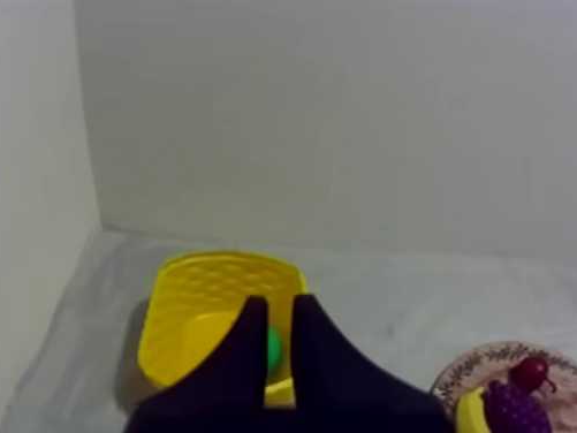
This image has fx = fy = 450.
Seen from the camera, of point (114, 45) and point (176, 238) the further one is point (176, 238).
Of point (372, 97) and point (335, 243), the one in front from the camera's view is point (372, 97).
The depth at point (124, 128) is 27.6 inches.
